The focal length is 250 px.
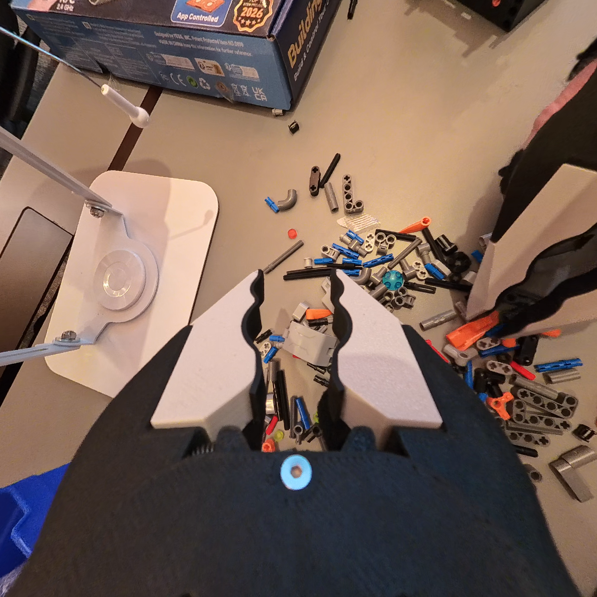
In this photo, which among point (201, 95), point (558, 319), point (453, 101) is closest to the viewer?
point (558, 319)

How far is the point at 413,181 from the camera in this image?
203 millimetres

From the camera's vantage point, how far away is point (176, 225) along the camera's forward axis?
249mm

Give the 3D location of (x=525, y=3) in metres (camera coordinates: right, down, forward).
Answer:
(0.162, -0.211, 0.179)

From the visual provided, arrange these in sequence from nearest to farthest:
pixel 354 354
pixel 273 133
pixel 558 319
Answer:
pixel 354 354 → pixel 558 319 → pixel 273 133

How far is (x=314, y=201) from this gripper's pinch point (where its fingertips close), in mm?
100

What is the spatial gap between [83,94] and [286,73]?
0.912 feet

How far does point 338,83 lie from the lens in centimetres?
22.6

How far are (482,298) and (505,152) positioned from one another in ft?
0.403

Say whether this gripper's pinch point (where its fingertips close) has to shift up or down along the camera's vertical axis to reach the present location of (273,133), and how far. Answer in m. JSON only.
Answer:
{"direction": "up", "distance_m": 0.140}

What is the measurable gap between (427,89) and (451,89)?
0.71 inches

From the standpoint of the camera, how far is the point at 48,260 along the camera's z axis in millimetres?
290

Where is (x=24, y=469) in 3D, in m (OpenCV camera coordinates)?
(-0.293, 0.183, 0.268)

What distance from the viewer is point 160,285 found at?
246 mm

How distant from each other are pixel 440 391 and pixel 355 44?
29.9 centimetres

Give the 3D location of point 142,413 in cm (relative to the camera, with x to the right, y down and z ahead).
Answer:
(-4.0, 2.9, 6.4)

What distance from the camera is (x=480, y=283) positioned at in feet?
0.496

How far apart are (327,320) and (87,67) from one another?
412 mm

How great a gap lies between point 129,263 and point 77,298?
0.080 m

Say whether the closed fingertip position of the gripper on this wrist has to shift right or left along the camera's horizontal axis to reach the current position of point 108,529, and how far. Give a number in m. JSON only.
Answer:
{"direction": "left", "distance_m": 0.032}

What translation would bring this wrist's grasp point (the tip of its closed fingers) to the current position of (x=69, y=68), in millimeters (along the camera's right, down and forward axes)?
(-287, -272, 162)

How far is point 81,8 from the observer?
9.01 inches

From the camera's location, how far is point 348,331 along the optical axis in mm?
92

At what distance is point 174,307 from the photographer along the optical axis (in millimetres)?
240

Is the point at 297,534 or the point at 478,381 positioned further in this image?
the point at 478,381

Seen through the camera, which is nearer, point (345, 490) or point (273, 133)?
point (345, 490)

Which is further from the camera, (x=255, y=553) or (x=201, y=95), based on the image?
(x=201, y=95)
